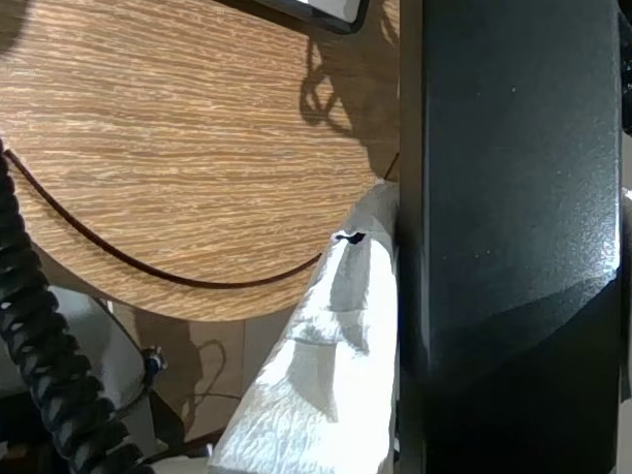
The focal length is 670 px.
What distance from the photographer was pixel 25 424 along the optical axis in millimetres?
637

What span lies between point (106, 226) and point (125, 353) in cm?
46.4

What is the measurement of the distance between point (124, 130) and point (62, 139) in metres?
0.029

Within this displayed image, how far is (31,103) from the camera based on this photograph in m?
0.291

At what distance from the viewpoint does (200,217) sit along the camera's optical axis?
36.5 centimetres

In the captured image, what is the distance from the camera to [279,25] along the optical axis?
0.380 meters

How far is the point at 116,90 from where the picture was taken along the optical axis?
31.6cm

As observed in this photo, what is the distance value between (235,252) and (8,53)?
0.491 ft

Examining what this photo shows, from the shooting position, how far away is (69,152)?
0.306 m

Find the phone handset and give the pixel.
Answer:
(514, 121)

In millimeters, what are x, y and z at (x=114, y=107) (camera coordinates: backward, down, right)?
(-317, -57, -86)

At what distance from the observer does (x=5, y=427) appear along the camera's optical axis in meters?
0.621

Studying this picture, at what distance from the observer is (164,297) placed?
34.4cm

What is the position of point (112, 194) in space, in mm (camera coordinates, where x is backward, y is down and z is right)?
(-324, -19, -88)

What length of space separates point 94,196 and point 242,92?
3.86 inches
